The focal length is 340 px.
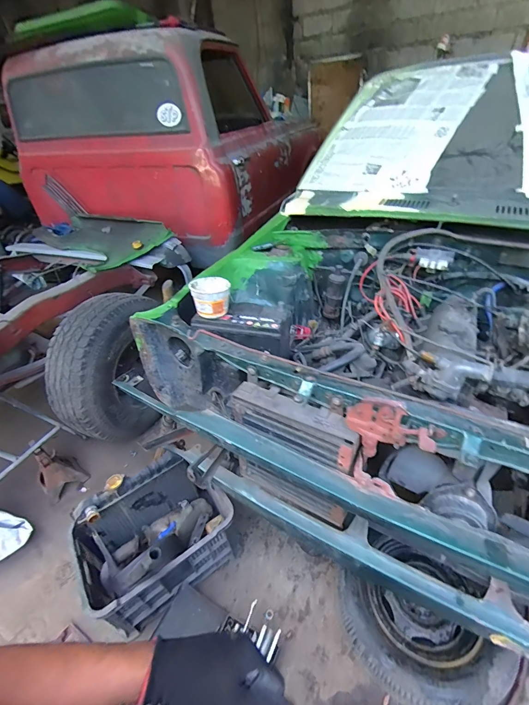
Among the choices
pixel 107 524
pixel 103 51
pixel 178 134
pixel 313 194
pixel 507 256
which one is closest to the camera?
pixel 507 256

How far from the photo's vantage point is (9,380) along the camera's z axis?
5.360ft

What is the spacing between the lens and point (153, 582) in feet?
3.590

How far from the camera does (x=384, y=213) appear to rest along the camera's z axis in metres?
1.154

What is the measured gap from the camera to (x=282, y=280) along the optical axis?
3.545 ft

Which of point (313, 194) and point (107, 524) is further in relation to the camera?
point (313, 194)

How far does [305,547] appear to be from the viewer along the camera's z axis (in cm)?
138.9

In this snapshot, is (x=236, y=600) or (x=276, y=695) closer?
(x=276, y=695)

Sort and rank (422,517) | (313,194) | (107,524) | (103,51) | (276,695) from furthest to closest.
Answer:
1. (103,51)
2. (313,194)
3. (107,524)
4. (422,517)
5. (276,695)

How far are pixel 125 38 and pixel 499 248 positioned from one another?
1.909m

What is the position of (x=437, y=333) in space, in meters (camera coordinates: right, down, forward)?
(0.448, -0.050, 0.869)

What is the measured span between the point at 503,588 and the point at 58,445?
1.994m

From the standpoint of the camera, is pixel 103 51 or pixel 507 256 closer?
pixel 507 256

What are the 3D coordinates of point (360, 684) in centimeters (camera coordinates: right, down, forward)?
(30.5, 105.9, 107.2)

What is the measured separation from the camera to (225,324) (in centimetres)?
82.9

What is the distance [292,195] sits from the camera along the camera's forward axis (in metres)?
1.466

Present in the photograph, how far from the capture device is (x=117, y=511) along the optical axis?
4.090 ft

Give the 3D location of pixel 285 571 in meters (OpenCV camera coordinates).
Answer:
(0.082, 0.877, 1.346)

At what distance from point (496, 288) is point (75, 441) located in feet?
6.803

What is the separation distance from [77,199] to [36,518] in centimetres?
203.0

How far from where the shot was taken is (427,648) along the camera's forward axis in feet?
3.423

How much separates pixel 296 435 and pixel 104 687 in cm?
46.3

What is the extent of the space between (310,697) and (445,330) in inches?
47.57
